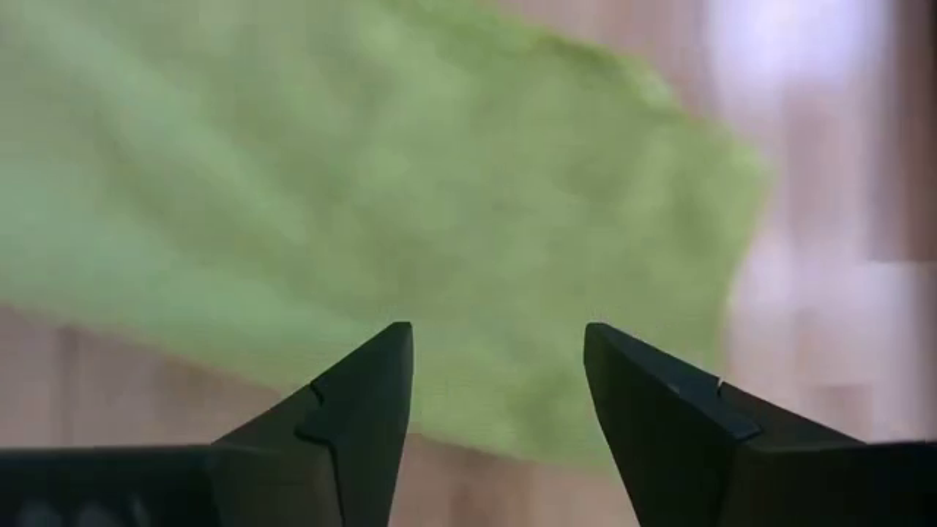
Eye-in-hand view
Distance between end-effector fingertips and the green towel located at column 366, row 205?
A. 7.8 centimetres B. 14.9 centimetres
A.

